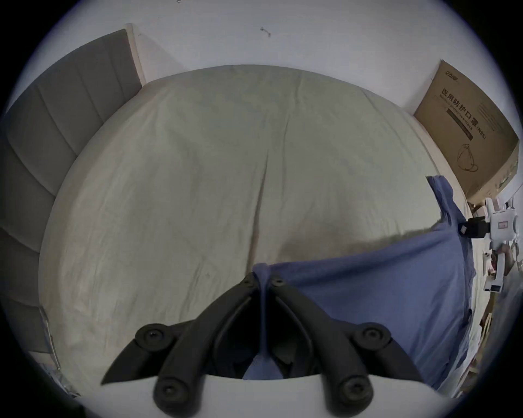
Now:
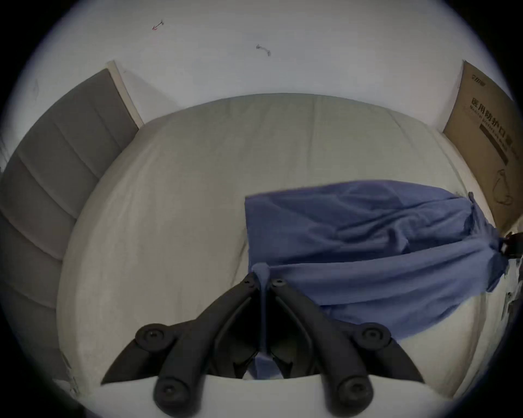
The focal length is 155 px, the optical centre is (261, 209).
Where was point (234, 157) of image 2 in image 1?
[245, 92]
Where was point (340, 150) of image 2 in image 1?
[316, 98]
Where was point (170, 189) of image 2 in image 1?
[196, 105]
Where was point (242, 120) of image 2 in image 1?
[246, 78]
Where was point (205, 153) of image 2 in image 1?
[222, 90]
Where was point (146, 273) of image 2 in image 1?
[178, 143]
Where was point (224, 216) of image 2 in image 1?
[244, 113]
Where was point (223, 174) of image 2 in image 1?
[239, 98]
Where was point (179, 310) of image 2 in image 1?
[211, 155]
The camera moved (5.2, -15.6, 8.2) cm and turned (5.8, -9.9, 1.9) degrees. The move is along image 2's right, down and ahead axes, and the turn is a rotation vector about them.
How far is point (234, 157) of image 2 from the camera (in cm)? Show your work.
In image 1: (245, 92)
Lens distortion: too large to triangulate
Estimated depth ≈ 23.9 cm
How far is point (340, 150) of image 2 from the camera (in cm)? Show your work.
In image 1: (316, 98)
Lens distortion: too large to triangulate
Estimated depth ≈ 22.4 cm
